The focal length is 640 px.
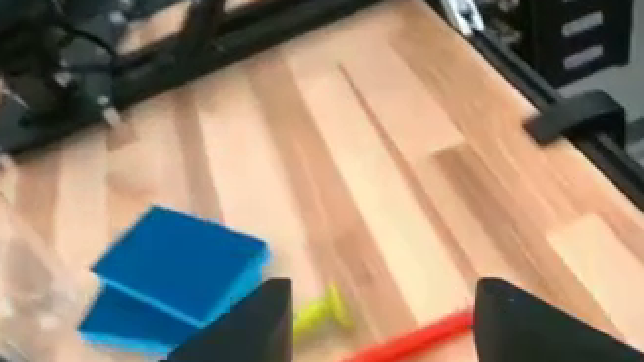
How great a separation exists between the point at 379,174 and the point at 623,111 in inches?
6.43

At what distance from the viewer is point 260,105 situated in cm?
55.1

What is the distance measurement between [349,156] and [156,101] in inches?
9.29

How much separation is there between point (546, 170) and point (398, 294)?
126mm

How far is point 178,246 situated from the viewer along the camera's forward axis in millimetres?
406

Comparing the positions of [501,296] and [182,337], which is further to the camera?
[182,337]

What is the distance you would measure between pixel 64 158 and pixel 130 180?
0.323ft

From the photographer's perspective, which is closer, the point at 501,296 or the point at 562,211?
the point at 501,296

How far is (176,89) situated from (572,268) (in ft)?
1.348

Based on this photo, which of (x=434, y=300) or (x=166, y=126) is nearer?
(x=434, y=300)

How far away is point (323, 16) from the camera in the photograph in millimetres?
617

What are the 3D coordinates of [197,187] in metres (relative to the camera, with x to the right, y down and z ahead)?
(-0.095, 0.006, 0.493)

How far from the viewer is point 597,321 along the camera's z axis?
1.030 feet

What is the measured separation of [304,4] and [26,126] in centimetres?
28.9

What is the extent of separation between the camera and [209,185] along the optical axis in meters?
0.490

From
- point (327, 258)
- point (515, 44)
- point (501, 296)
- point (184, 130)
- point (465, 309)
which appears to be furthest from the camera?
point (515, 44)

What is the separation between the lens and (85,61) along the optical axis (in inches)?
24.18

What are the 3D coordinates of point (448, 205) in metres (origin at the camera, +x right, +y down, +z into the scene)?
(0.079, 0.016, 0.401)

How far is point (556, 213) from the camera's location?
371 millimetres

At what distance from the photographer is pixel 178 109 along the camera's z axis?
58.9 centimetres

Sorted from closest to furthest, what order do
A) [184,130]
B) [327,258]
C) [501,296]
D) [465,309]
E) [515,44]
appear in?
[501,296] < [465,309] < [327,258] < [184,130] < [515,44]

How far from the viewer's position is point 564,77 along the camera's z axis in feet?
2.329

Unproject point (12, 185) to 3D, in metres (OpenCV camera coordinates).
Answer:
(-0.279, 0.005, 0.576)
